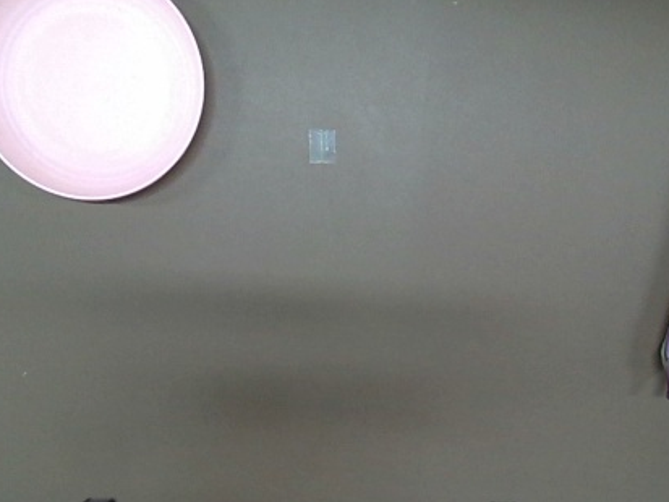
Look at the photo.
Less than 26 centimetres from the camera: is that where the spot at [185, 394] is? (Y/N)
N
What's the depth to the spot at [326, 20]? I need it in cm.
56.1
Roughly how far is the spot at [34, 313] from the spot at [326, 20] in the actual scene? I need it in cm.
37.8
